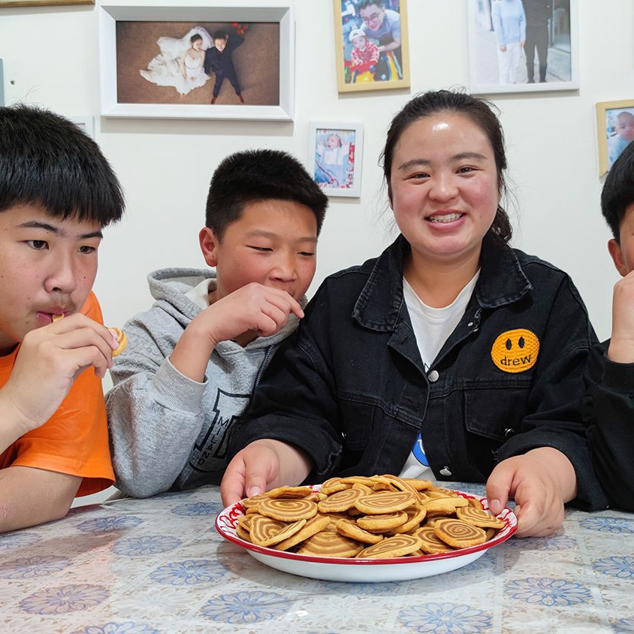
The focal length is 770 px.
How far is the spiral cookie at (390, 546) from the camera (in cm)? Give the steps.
Edges: (359, 553), (421, 544)
True size ≈ 6.0 cm
Size in pixels = √((421 − 359)² + (553 − 544)²) = 63 px
Distance from the camera = focal length × true size ÷ size in pixels = 770 × 6.0 ÷ 63 = 73.3 cm
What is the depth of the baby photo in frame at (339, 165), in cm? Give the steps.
Edges: (335, 122), (335, 197)
True size ≈ 18.4 cm
Size in pixels = 197 − 122 = 75 px
Distance from the camera = focal length × true size ÷ size in pixels = 770 × 18.4 ÷ 75 = 188.9 cm
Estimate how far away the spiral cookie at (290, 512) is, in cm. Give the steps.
Edges: (257, 510), (317, 511)
True size ≈ 6.3 cm
Size in pixels = √((317 − 257)² + (511 − 510)²) = 60 px
Distance from the camera = focal length × true size ÷ size in pixels = 770 × 6.3 ÷ 60 = 80.8 cm
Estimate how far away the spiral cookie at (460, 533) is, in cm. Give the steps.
Edges: (434, 524), (482, 543)
True size ≈ 5.3 cm
Size in pixels = √((482 − 434)² + (543 − 524)²) = 52 px
Distance from the camera = focal length × true size ÷ size in pixels = 770 × 5.3 ÷ 52 = 78.5 cm
